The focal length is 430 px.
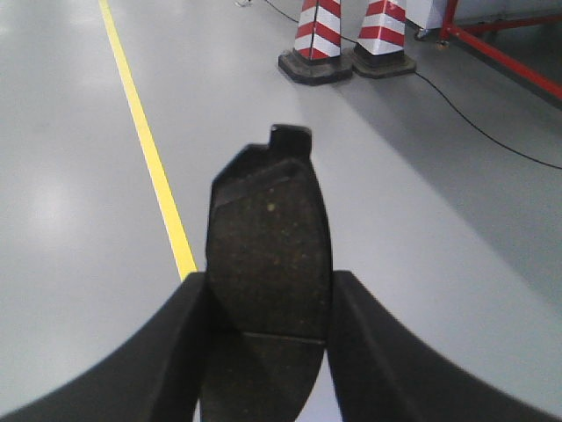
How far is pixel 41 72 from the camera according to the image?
2420 millimetres

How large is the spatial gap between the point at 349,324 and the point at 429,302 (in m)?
1.352

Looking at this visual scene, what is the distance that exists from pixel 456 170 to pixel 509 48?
55.75 inches

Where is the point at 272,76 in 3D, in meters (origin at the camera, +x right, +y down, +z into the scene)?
(0.018, -0.654, 2.435)

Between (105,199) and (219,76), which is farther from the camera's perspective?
(219,76)

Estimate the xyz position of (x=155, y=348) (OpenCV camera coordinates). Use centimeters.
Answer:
(-2.4, 3.3, 9.2)

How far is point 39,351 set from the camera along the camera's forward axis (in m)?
1.185

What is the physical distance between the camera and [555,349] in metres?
1.237

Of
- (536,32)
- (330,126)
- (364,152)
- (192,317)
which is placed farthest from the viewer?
(536,32)

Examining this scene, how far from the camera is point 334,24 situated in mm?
2318

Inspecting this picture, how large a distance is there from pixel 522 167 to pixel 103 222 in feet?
5.639

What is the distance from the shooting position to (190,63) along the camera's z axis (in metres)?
2.537

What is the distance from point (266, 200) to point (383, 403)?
6.1 centimetres

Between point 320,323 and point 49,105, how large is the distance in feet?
7.713

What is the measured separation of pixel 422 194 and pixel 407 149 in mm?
308

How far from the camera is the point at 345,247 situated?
1495 millimetres

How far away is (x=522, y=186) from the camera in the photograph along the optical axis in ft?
5.823

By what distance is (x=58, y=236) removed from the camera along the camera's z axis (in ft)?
4.907

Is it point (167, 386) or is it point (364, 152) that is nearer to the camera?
point (167, 386)

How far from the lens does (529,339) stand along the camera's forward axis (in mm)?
1258

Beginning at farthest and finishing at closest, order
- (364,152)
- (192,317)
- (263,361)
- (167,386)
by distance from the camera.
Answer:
(364,152) → (263,361) → (192,317) → (167,386)

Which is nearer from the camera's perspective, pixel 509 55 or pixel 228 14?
pixel 509 55

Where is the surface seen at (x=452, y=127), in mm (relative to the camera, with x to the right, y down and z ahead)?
(883, -314, 2093)
